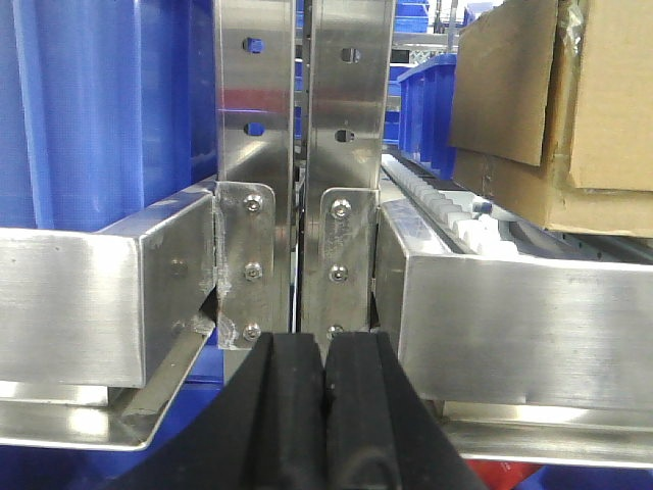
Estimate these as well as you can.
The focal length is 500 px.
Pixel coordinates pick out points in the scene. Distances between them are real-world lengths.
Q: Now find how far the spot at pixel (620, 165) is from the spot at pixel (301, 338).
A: Around 29.4 cm.
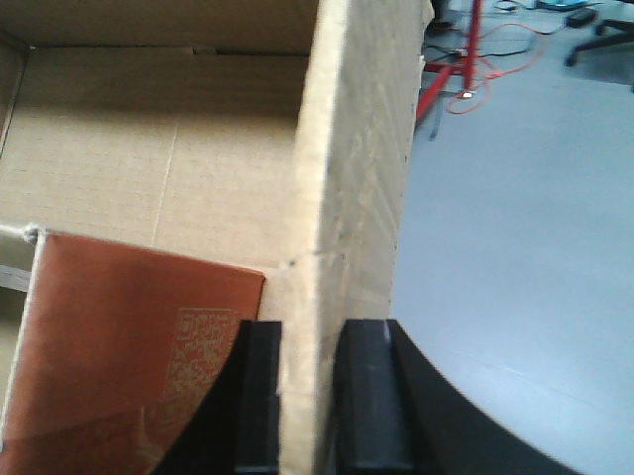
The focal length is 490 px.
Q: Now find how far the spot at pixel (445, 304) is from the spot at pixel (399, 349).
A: Around 121.7 cm.
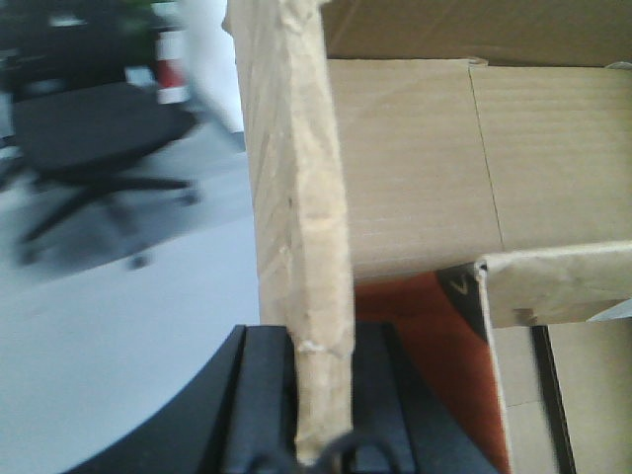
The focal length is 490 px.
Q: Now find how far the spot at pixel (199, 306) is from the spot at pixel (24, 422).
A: Around 47.5 cm.
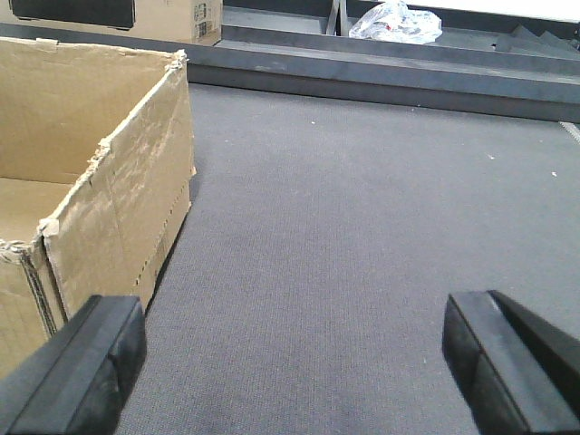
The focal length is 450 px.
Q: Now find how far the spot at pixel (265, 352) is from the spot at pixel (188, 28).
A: Around 65.2 cm.
